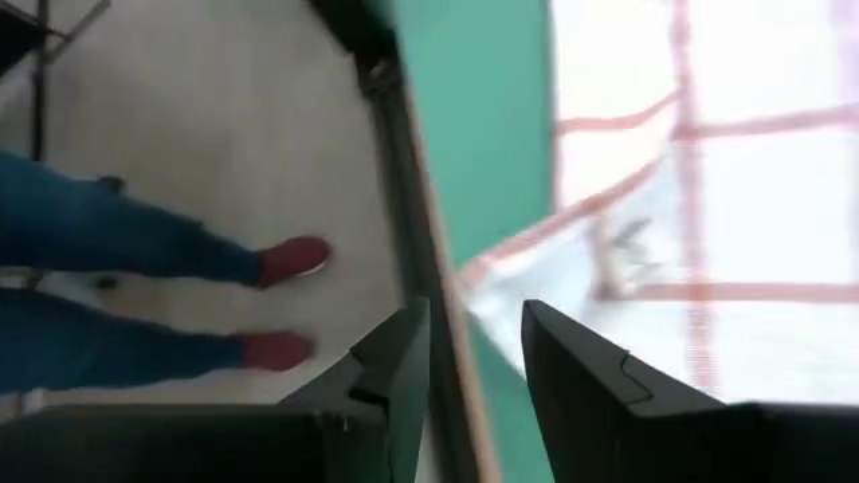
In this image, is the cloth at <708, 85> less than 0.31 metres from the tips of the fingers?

yes

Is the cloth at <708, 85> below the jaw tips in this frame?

no

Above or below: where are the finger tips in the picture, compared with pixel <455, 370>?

above

